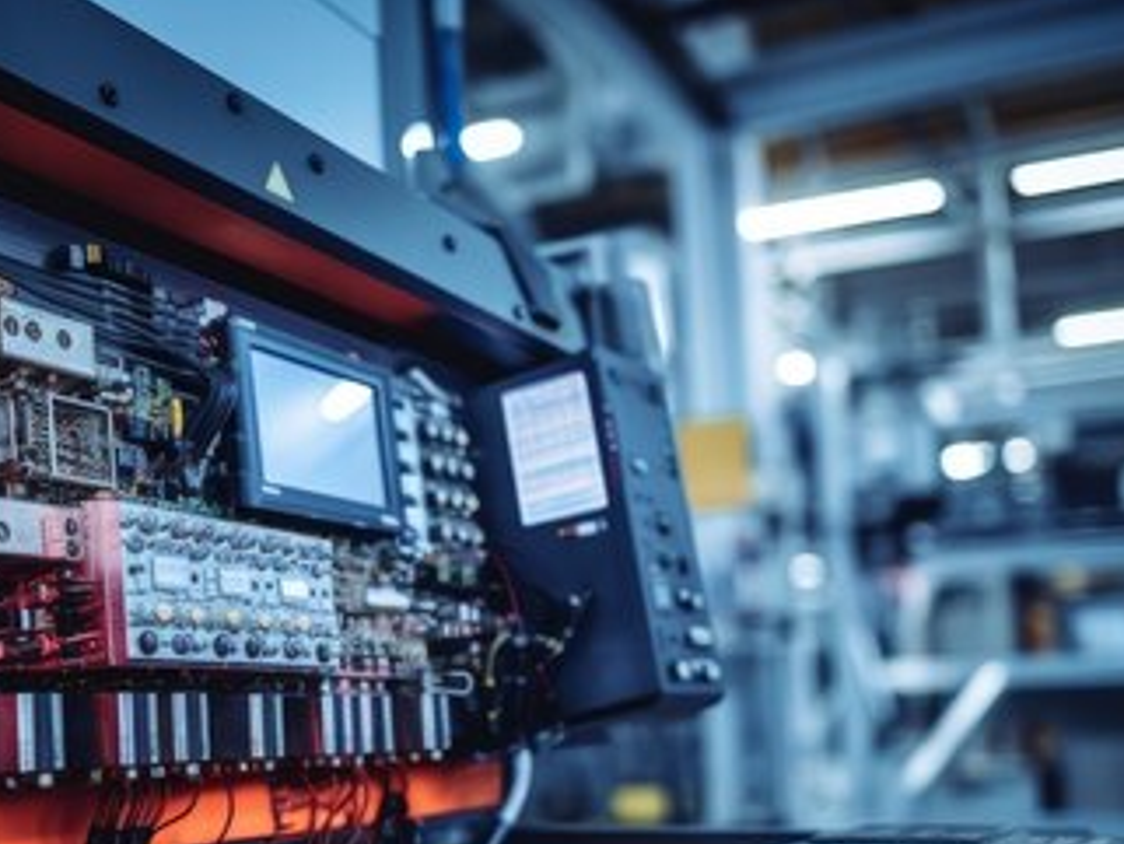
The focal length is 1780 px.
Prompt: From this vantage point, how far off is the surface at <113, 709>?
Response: Roughly 1.06m.

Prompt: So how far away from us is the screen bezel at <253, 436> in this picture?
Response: I'd estimate 1.24m.

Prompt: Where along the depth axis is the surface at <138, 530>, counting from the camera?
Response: I'd say 1.08m.

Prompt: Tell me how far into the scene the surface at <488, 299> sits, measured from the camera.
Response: The camera is 1.47m from the surface at <488, 299>.

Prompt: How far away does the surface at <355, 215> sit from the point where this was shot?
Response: Approximately 1.30m.

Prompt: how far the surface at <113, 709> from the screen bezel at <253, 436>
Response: Close to 0.27m.

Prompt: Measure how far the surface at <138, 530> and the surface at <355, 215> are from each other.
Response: Looks like 0.35m.

